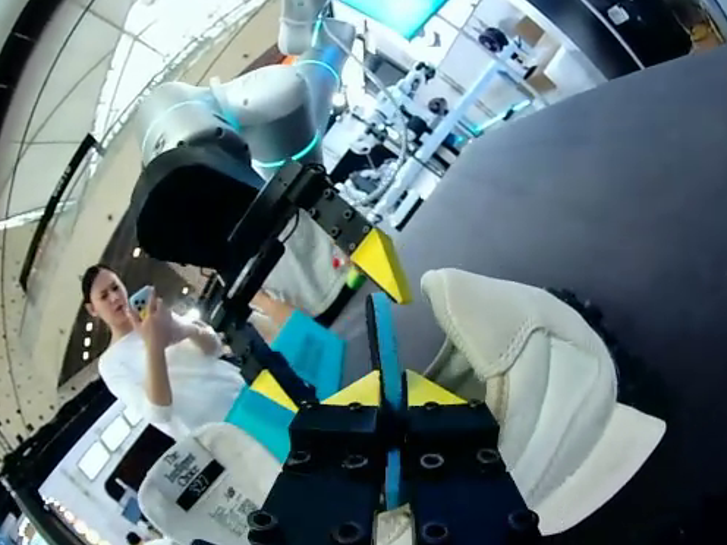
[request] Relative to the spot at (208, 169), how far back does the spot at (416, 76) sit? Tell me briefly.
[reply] Approximately 2305 millimetres.
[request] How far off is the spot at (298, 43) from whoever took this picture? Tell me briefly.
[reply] About 501 millimetres.
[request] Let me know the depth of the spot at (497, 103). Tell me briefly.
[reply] 3675 millimetres.
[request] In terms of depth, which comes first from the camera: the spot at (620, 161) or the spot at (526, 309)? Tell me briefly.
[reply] the spot at (526, 309)
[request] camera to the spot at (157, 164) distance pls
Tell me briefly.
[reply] Its depth is about 141 millimetres.
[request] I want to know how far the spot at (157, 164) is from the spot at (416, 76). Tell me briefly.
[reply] About 2976 millimetres.
